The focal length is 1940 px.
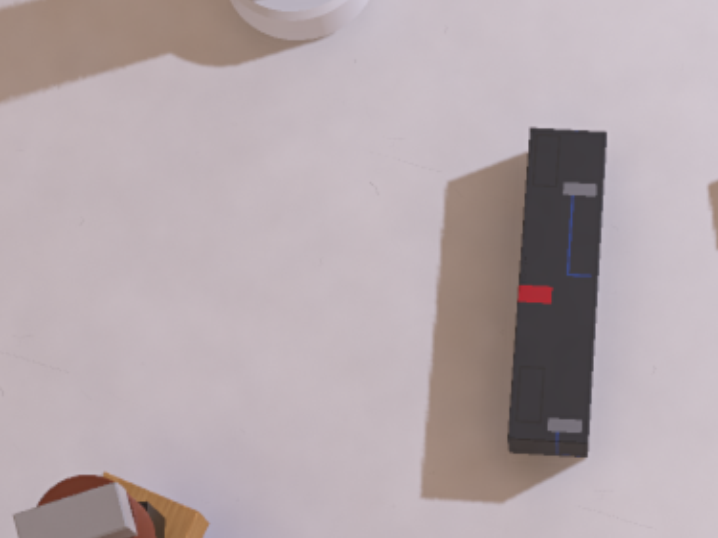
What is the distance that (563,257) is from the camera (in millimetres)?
1081

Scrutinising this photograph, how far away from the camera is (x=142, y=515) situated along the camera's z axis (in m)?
0.924

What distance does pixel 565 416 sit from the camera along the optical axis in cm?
105.2

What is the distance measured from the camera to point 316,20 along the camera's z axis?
3.776 feet

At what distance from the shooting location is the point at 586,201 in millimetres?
1090

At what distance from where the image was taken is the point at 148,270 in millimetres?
1141

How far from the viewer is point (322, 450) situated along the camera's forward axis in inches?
43.19
